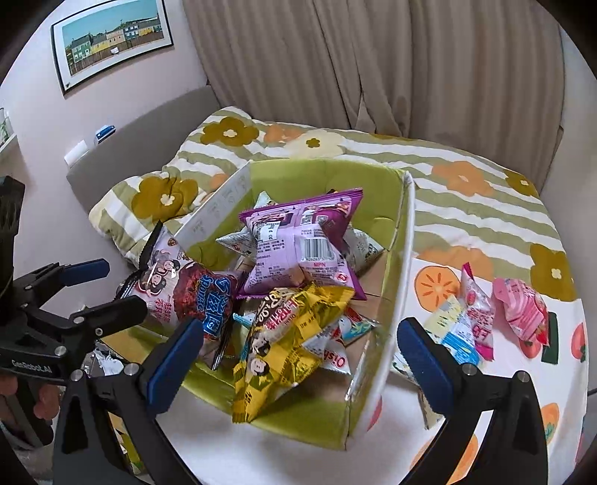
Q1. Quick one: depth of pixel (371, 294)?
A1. 9 in

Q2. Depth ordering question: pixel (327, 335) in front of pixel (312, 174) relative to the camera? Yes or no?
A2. yes

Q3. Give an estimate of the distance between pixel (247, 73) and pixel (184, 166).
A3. 26 in

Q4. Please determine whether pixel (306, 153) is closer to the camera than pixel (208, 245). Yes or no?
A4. no

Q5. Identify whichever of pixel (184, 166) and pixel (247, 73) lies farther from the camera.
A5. pixel (247, 73)

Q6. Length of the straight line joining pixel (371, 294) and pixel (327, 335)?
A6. 5 in

